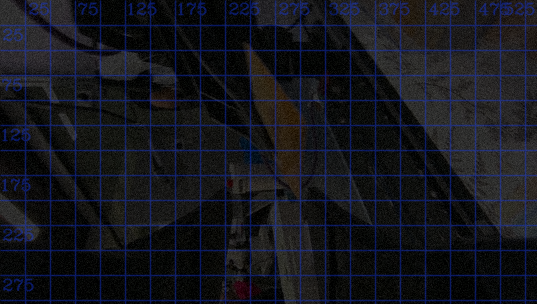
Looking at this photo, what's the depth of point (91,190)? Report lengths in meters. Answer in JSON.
{"answer_m": 3.765}
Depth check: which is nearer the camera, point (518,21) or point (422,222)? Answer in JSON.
{"answer": "point (518,21)"}
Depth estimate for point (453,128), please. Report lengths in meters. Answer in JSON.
{"answer_m": 0.251}
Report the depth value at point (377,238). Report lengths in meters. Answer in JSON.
{"answer_m": 0.075}
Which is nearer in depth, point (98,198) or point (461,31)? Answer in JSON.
{"answer": "point (461,31)"}
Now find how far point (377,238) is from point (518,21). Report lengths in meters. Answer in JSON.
{"answer_m": 0.225}
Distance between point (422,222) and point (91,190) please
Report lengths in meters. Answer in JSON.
{"answer_m": 4.391}
